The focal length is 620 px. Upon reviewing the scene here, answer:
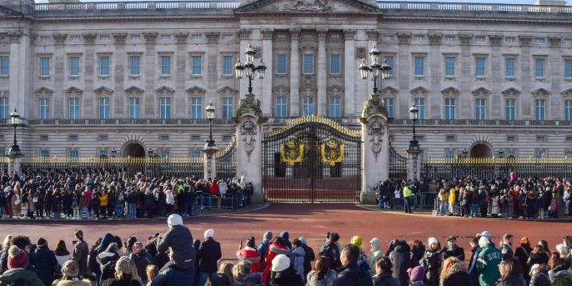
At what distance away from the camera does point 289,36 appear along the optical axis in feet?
189

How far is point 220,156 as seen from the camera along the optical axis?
107 feet

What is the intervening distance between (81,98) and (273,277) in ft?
187

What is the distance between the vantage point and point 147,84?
198 ft

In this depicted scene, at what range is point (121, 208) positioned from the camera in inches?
1051

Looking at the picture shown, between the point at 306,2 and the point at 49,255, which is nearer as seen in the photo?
the point at 49,255

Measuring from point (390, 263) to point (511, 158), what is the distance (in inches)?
1374

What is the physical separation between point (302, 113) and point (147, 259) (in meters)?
48.4

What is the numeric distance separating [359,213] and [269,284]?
18883mm

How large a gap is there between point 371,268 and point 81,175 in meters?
30.6

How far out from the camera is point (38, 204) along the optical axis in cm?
2611

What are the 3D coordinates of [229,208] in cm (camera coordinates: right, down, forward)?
(-259, 304, 2848)

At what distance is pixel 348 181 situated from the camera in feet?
115

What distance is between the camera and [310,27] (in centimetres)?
5714

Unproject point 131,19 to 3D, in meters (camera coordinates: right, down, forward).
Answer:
(-14.85, -11.86, 59.64)

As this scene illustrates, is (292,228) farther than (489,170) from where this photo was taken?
No

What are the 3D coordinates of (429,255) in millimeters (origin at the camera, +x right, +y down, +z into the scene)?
(2417, 1903, 10342)

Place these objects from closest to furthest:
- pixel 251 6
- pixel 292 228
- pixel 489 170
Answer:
pixel 292 228, pixel 489 170, pixel 251 6

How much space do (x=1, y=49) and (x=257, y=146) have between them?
40.2 m

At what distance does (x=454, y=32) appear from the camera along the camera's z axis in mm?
58952

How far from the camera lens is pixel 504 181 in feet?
107

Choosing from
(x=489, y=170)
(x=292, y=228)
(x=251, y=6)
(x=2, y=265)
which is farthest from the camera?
(x=251, y=6)

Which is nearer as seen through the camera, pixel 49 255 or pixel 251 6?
pixel 49 255
